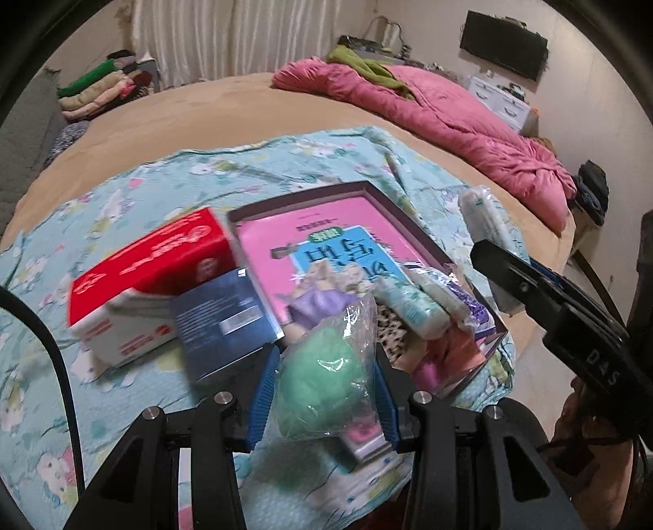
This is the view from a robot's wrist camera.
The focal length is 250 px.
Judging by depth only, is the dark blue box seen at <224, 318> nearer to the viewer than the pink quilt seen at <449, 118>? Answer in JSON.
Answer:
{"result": true}
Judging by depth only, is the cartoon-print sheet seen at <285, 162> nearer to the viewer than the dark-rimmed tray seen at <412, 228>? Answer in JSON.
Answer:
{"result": false}
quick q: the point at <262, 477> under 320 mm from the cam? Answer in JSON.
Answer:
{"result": true}
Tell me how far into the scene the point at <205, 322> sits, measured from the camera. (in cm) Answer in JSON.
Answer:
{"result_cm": 17.2}
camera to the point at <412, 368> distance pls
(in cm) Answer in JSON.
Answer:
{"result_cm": 20.3}
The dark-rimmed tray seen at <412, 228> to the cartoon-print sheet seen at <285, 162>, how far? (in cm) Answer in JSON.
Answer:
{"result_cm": 27.7}
